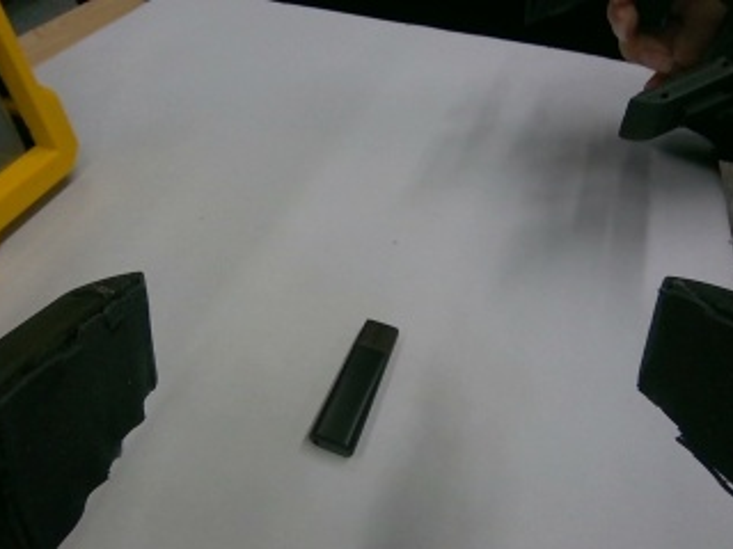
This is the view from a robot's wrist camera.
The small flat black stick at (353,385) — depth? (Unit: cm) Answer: approx. 20.3 centimeters
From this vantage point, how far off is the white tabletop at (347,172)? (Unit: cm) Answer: approx. 30.8 centimeters
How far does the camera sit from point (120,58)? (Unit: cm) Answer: approx. 39.0 centimeters
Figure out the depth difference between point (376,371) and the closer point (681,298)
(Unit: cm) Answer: approx. 12.8 centimeters
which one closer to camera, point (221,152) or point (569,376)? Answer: point (569,376)
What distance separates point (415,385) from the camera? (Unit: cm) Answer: approx. 21.4 centimeters
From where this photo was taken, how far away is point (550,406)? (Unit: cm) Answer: approx. 21.2 centimeters
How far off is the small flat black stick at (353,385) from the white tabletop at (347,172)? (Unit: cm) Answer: approx. 15.1 centimeters
